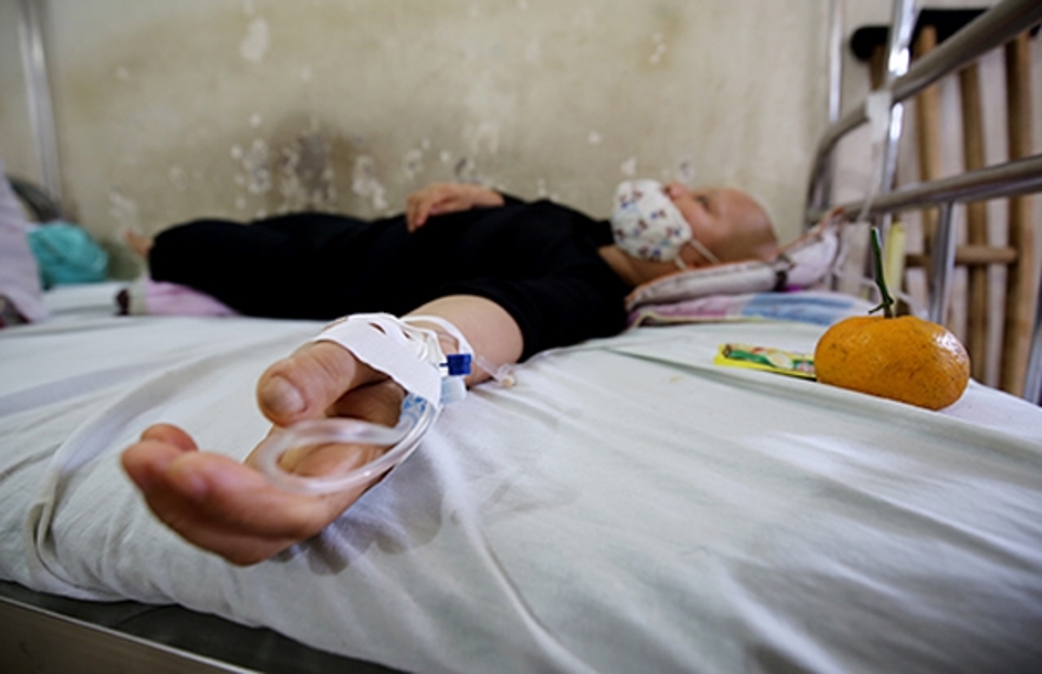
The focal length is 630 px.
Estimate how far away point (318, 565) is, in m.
0.21
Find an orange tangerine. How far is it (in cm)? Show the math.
Position in the image: (895, 360)
Endpoints: (815, 348), (968, 372)
Apparent size = sqrt((968 - 815)^2 + (372 - 348)^2) = 155 px
Physical size ≈ 6.9 cm
Depth = focal length * physical size / apparent size = 630 * 6.9 / 155 = 28.0 cm
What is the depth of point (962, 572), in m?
0.19
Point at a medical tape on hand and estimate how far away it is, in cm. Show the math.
Position in the image: (393, 350)
Endpoints: (334, 323), (440, 374)
Apparent size = sqrt((440 - 334)^2 + (374 - 323)^2) = 118 px
Physical size ≈ 4.5 cm
Depth = focal length * physical size / apparent size = 630 * 4.5 / 118 = 24.0 cm
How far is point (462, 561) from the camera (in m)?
0.21
